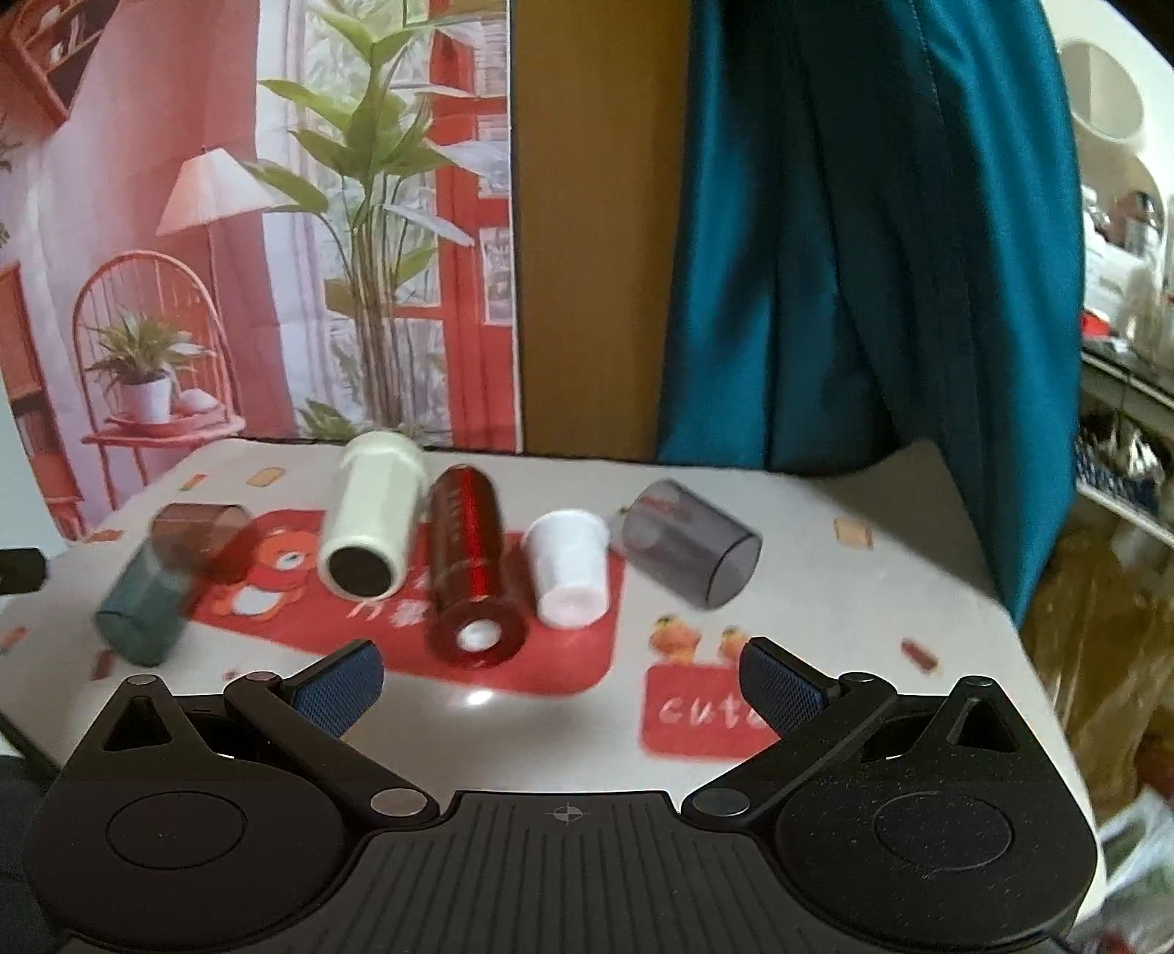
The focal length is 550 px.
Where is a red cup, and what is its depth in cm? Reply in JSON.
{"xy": [472, 568], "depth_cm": 36.0}
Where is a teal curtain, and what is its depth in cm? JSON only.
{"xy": [844, 257], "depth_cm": 38.4}
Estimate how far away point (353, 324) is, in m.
0.764
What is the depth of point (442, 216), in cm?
68.3
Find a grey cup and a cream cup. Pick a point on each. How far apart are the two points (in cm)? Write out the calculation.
Grey cup: at (690, 544), depth ≈ 40.6 cm
Cream cup: at (369, 514), depth ≈ 39.5 cm
Difference across the image ≈ 24.3 cm
Depth difference = 40.6 - 39.5 = 1.1 cm
Distance = √(difference across the image² + depth difference²) = √(24.3² + 1.1²) = 24.3 cm
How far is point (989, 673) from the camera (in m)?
0.319
